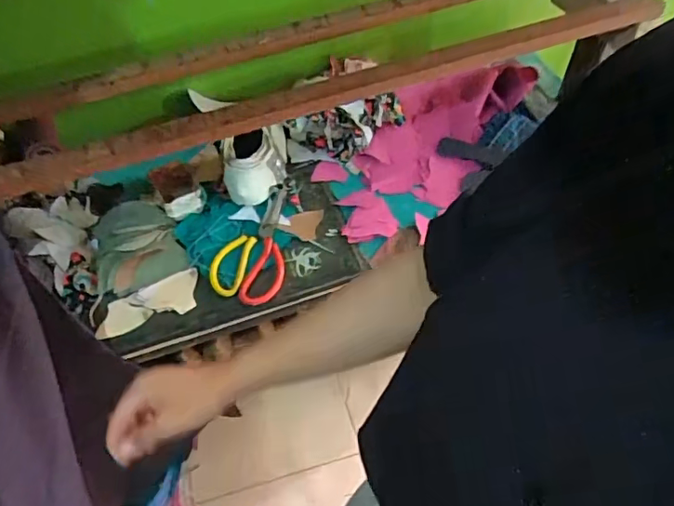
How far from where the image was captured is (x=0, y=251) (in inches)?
24.31

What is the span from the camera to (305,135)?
3.177 ft

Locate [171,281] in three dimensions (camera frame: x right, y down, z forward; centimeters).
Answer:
(-25.0, 4.3, 80.5)

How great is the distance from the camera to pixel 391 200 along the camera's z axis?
912 mm

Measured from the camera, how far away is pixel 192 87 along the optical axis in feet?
3.280

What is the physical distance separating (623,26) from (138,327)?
0.816 metres

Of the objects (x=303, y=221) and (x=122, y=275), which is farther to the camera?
(x=303, y=221)

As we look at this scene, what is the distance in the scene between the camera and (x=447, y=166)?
37.47 inches

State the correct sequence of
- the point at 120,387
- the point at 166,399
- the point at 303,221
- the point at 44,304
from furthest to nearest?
the point at 303,221
the point at 120,387
the point at 44,304
the point at 166,399

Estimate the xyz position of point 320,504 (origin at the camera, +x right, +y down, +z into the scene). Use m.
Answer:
(-0.037, 0.555, 1.190)

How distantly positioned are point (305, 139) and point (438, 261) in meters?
0.622

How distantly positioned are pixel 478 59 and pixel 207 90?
0.529 m

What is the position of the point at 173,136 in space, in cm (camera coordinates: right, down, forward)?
(-20.6, -14.7, 67.1)

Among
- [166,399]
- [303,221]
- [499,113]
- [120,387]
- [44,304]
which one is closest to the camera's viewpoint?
[166,399]

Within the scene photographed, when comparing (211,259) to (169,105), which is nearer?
(211,259)

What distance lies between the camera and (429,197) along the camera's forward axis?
36.40 inches

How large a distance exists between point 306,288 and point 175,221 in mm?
239

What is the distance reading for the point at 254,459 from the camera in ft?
4.070

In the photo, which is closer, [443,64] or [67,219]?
[443,64]

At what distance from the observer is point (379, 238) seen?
85.2cm

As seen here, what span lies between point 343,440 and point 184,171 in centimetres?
73.5

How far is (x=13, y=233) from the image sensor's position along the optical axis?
0.811 m

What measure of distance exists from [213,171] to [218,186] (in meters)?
0.030
